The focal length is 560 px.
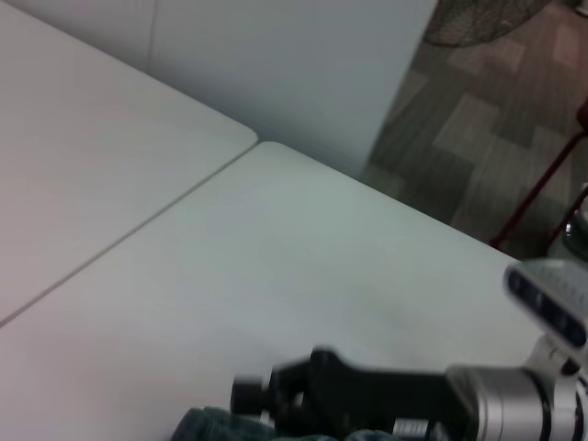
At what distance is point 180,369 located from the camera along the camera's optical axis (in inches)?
18.33

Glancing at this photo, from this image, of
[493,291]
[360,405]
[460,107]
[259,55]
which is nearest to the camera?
[360,405]

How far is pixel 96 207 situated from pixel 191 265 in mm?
124

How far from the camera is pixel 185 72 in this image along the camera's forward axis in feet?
2.85

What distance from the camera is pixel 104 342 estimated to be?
46.8 cm

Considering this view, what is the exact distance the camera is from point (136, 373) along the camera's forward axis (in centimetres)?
45.2

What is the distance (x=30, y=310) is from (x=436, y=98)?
276.6 centimetres

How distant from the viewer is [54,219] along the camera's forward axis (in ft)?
1.85

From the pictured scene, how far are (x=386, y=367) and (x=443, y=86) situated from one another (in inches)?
111.07

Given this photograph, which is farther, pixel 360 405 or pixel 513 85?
pixel 513 85

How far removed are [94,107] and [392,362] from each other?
1.642 ft

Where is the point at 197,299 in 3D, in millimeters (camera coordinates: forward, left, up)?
(531, 85, -72)

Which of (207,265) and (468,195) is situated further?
(468,195)

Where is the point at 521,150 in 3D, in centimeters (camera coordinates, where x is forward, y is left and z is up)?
(273.9, -113.5, 35.5)

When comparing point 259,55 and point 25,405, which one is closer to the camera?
point 25,405

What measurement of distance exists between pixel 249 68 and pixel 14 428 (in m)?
0.58

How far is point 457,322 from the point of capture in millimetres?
603

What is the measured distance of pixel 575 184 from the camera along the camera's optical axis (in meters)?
2.58

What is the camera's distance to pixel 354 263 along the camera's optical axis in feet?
2.08

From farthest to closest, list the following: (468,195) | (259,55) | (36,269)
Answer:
(468,195) → (259,55) → (36,269)

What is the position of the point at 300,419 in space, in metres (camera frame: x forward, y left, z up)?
(0.347, -0.008, -0.121)

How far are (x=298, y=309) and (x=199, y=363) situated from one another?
121 millimetres

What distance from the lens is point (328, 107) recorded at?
0.81m
